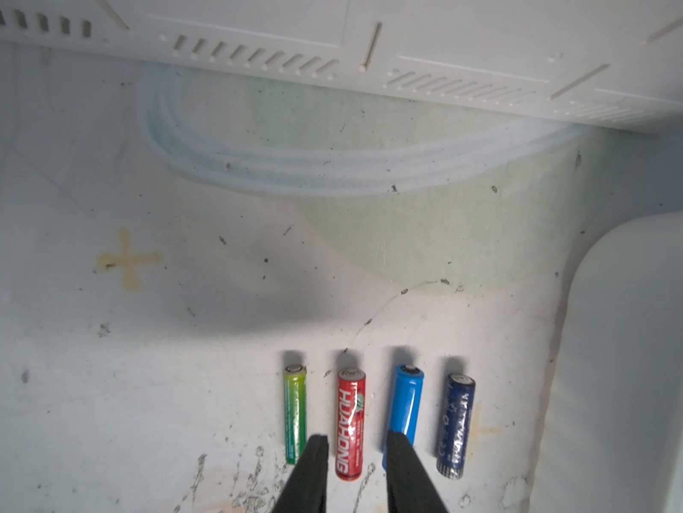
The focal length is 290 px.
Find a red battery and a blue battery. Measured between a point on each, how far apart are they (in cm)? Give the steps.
Red battery: at (350, 376), depth ~ 13.2 cm
Blue battery: at (452, 446), depth ~ 14.3 cm
Gap in the image plane ~ 6.2 cm
Depth gap = 14.3 - 13.2 = 1.1 cm
Straight-line distance = sqrt(gap in the image plane**2 + depth gap**2) = sqrt(6.2**2 + 1.1**2) = 6.3 cm
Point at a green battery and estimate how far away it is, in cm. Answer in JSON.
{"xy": [296, 371], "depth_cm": 13.1}
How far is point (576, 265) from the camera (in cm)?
15.1
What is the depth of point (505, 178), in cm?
13.9
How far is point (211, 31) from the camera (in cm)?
9.1
